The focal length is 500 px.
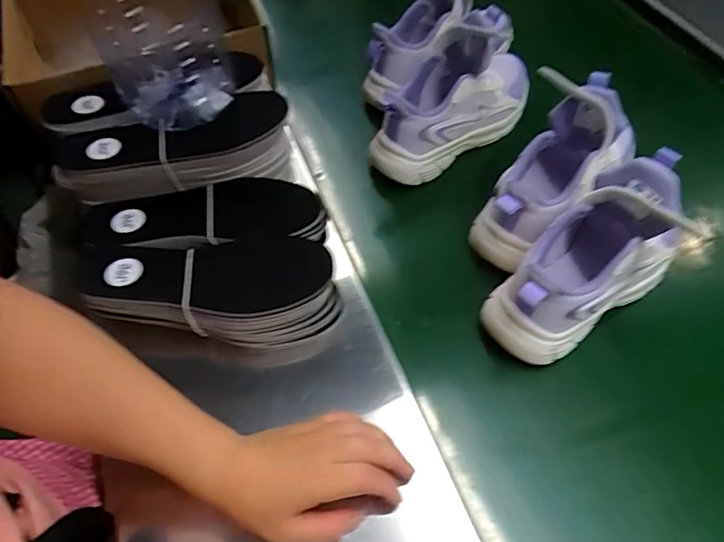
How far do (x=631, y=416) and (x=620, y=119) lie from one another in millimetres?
255

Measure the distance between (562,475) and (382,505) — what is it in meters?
0.173

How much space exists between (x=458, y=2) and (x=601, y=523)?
561 millimetres

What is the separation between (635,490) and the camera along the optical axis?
1.344 feet

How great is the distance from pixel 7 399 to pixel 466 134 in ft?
1.554

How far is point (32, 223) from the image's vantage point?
3.796 feet

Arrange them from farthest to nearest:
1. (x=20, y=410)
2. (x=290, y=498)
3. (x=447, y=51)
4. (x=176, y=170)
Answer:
(x=447, y=51) > (x=176, y=170) > (x=290, y=498) > (x=20, y=410)

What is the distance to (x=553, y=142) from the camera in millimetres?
488

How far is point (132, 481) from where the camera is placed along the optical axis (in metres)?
0.428

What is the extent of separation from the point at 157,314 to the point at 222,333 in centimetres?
5.4

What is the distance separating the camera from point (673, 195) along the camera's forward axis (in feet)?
1.281

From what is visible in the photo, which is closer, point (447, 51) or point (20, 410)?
point (20, 410)

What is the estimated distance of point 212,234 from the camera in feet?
1.410

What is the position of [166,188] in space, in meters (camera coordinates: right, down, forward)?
(-0.180, -0.076, 0.457)

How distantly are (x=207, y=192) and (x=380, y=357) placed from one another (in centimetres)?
21.6

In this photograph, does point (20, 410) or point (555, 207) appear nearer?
point (20, 410)

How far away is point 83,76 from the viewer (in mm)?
484

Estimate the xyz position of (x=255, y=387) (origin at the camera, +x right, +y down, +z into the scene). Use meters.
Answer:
(-0.088, 0.096, 0.412)

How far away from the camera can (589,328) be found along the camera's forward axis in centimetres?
43.9

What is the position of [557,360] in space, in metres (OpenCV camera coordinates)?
(0.174, 0.080, 0.441)

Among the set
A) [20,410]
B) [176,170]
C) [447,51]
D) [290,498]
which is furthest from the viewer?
[447,51]

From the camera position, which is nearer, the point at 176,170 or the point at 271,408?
the point at 271,408

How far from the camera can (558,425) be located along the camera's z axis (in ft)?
1.398
